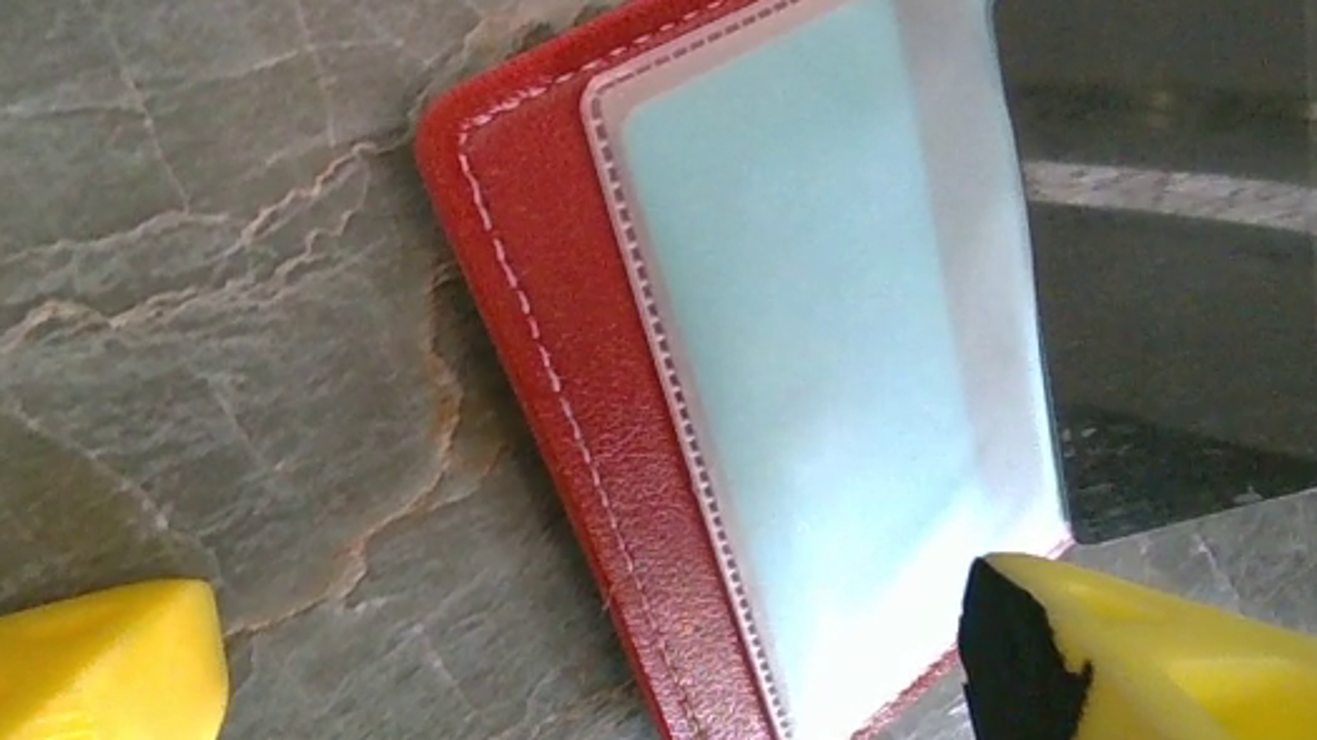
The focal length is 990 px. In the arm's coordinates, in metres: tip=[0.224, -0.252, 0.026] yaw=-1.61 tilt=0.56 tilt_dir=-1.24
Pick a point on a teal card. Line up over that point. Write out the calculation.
Teal card: pixel (798, 367)
Where the gripper would land: (525, 532)
Gap right in the picture ≈ 0.029 m
Gap up in the picture ≈ 0.016 m
Picture right, in the arm's axes = (cos(yaw), sin(yaw)) = (cos(-1.61), sin(-1.61)) = (-0.039, -0.999)
Picture up, in the arm's axes = (-sin(yaw), cos(yaw)) = (0.999, -0.039)
Move = gap right × picture right + gap up × picture up = 0.029 × (-0.039, -0.999) + 0.016 × (0.999, -0.039) = (0.015, -0.030) m
New position = tip + move = (0.224, -0.252) + (0.015, -0.030) = (0.239, -0.282) m
Distance to move = √(0.015² + (-0.030)²) = 0.034 m
Lined up before moving (within 0.02 m)? 0.034 ≥ 0.02, so no
